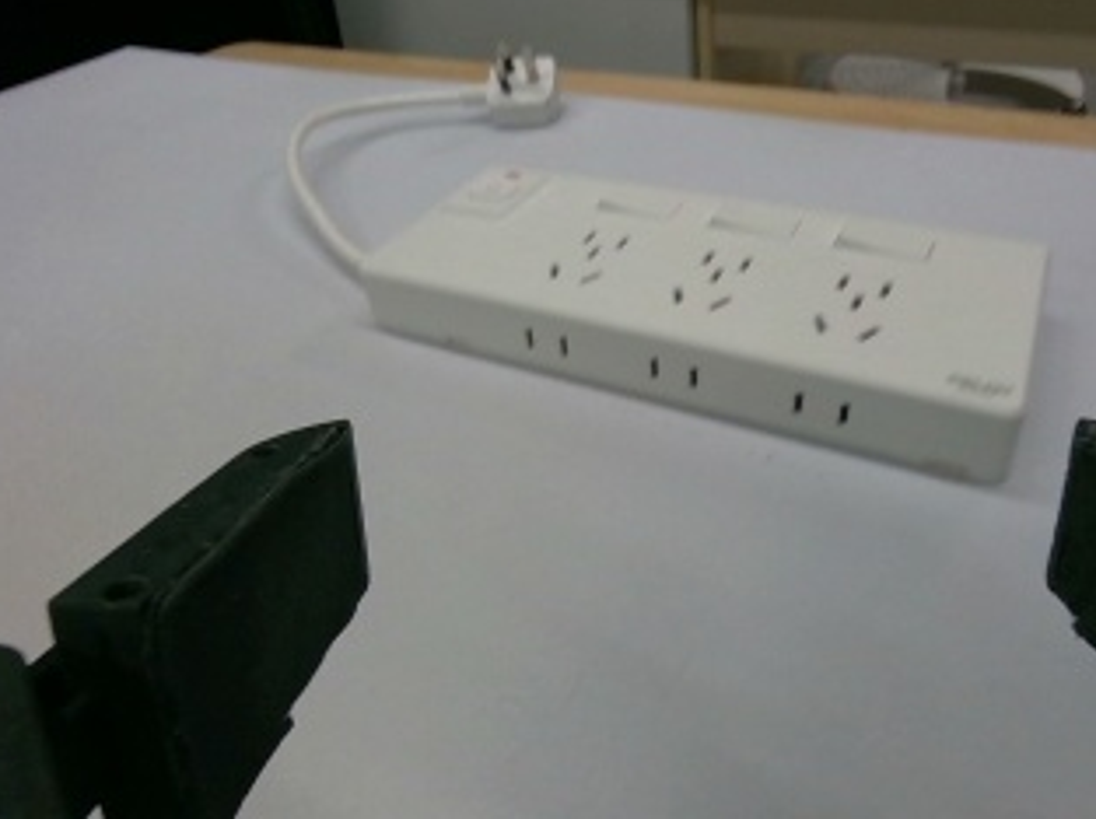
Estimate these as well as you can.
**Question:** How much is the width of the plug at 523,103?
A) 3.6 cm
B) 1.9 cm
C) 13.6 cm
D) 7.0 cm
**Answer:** A

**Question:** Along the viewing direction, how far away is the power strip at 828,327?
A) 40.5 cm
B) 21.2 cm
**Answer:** B

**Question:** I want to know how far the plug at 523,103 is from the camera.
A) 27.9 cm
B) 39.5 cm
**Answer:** B

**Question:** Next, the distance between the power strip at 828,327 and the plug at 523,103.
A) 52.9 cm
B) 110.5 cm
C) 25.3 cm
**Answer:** C

